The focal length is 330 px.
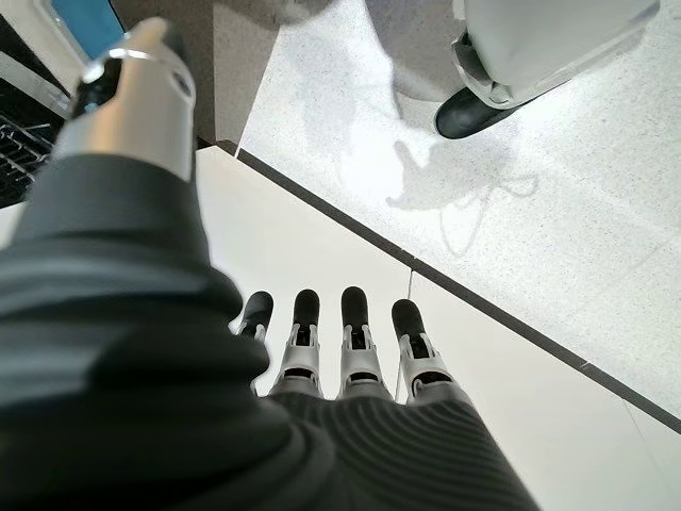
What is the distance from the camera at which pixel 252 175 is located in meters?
0.554

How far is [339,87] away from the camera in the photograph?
55.9 cm

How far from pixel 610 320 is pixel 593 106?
0.350 metres

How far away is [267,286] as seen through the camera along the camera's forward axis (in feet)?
1.231

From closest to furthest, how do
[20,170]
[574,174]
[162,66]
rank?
[162,66], [20,170], [574,174]

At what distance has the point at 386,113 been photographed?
554 mm

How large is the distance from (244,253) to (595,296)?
57.5 cm

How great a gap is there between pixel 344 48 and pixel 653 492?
0.728m

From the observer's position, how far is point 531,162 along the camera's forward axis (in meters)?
0.524

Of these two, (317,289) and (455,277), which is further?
(455,277)

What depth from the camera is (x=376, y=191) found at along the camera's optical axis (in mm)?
604

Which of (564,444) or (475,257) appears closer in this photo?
(564,444)

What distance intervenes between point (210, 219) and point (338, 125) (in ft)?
0.960

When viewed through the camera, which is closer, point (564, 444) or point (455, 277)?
point (564, 444)

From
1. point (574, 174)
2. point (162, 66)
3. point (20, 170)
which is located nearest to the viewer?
point (162, 66)

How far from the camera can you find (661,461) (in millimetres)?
484

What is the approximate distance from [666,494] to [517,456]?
0.259m

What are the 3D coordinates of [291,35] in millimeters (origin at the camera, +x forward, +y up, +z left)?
(552, 325, 44)

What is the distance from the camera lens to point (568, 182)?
52.0cm

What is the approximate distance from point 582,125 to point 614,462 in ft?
1.459

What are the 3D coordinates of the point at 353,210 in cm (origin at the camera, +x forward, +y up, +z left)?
(62.8, 5.0, -6.7)

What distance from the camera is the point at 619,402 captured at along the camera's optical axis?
0.554 m

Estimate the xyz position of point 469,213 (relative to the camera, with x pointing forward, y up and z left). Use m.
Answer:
(0.575, 0.040, -0.257)
